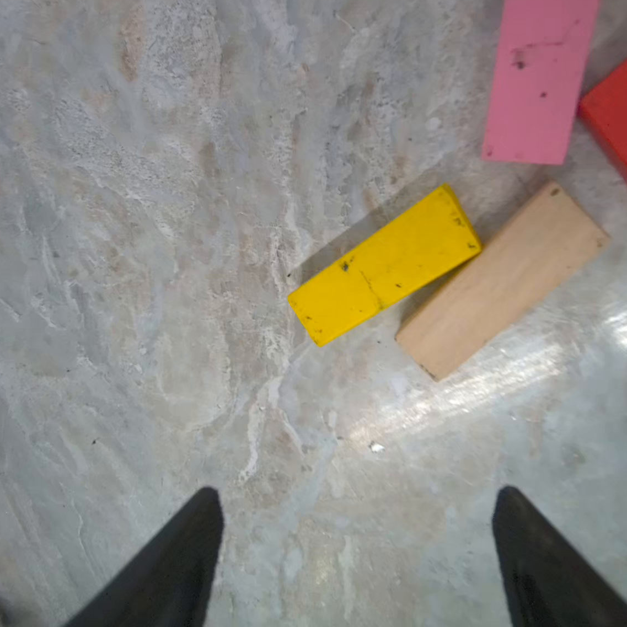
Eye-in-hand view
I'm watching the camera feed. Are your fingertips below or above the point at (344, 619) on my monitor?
above
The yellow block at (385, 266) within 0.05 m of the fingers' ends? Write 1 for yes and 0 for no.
0
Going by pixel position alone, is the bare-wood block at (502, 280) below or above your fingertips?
above
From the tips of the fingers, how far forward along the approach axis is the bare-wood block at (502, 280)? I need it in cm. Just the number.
7.9
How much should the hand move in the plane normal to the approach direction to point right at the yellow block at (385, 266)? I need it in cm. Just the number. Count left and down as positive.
-0.9, -2.4
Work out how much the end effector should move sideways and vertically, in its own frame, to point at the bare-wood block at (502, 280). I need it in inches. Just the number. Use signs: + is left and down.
-2.3, -1.0
